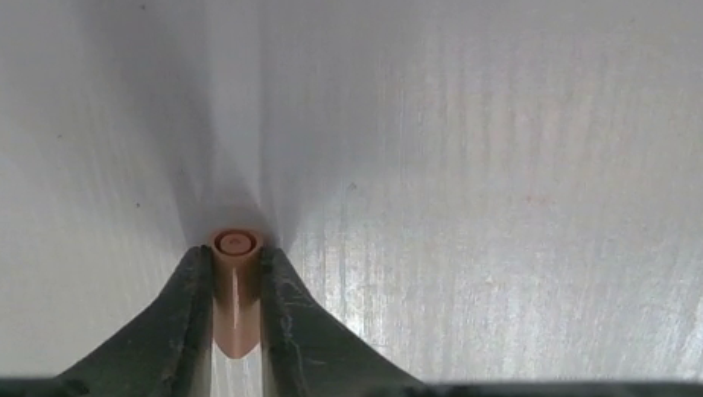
- Estimate how far the spot at pixel (x=403, y=53) lies from the spot at pixel (x=700, y=212) in the physical scene.
- 2.8 inches
- Please determine how far apart the spot at pixel (x=572, y=181) and the spot at pixel (x=355, y=93) are.
- 1.9 inches
- The spot at pixel (x=347, y=96) and the spot at pixel (x=381, y=274): distance?
- 1.8 inches
- Is the spot at pixel (x=577, y=102) nearer than 10 inches to the camera or not? True or false?
- true
